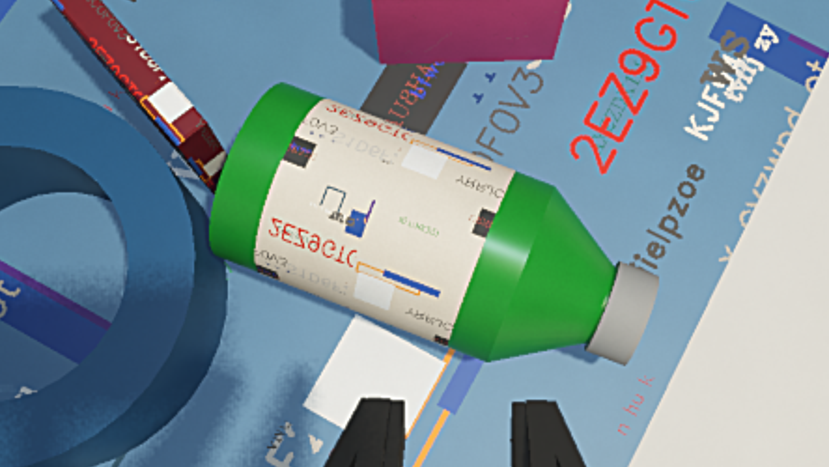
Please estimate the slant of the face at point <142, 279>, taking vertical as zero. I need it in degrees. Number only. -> 90
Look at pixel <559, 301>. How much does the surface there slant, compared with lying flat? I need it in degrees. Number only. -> 39
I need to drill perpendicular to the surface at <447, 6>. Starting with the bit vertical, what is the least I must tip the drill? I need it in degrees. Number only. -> 90
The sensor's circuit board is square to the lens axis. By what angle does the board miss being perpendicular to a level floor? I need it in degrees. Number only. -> 76
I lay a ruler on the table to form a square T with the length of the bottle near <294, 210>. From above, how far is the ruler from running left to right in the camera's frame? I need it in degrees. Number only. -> 63
